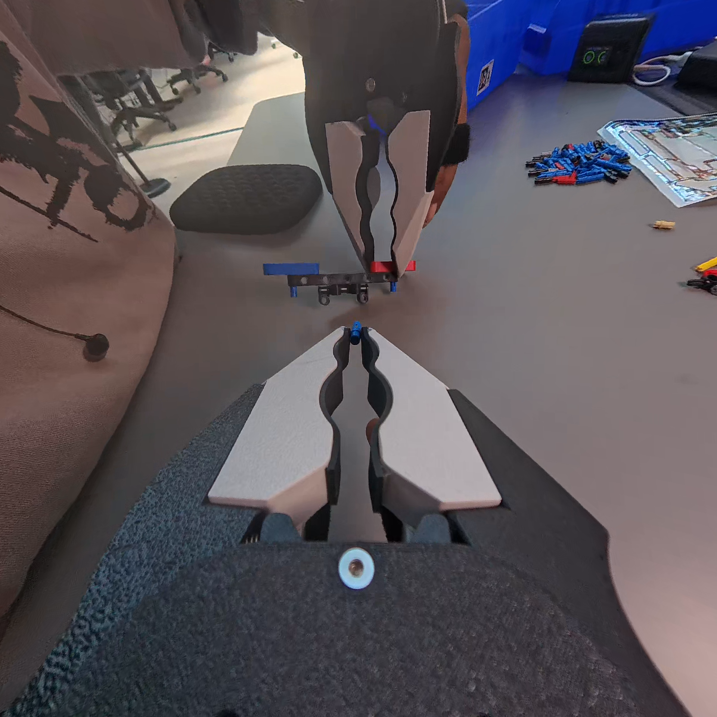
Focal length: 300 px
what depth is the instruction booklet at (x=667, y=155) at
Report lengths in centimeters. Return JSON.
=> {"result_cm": 29.6}
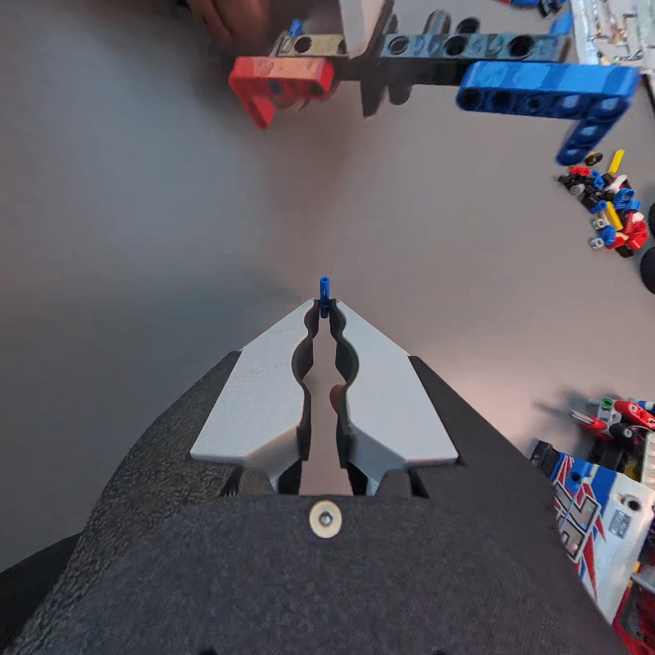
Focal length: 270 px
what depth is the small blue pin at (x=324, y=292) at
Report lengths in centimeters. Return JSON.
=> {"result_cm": 13.9}
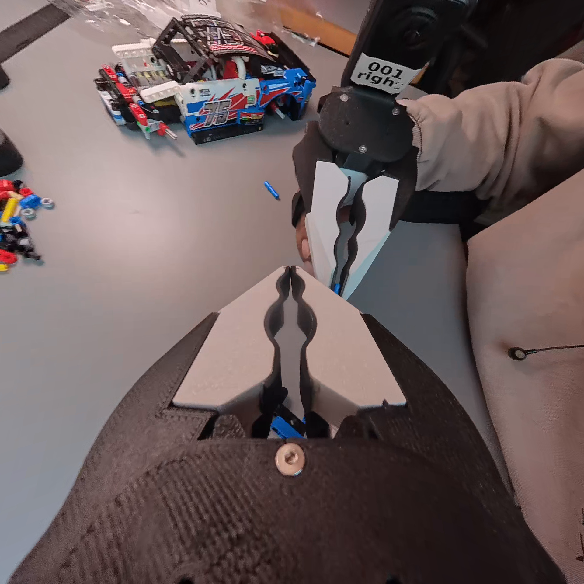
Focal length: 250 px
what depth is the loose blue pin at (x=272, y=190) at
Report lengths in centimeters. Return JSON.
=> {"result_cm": 28.5}
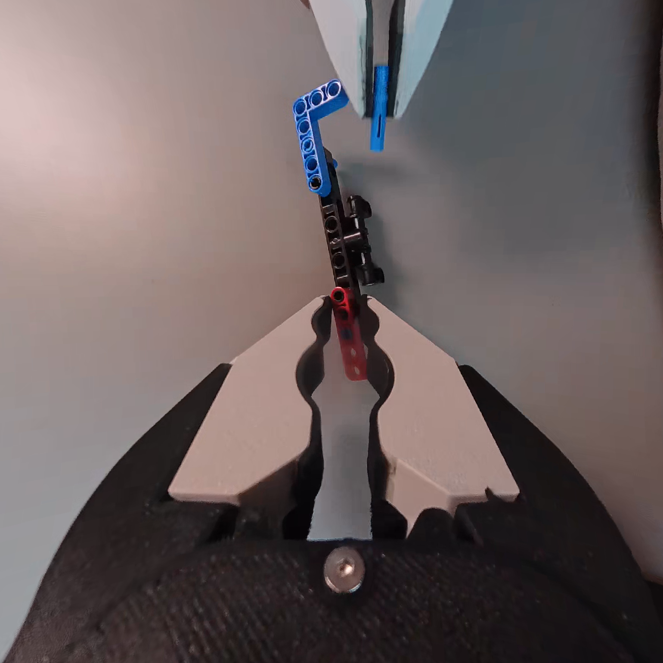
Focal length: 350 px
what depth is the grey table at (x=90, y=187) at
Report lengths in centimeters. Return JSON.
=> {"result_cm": 16.6}
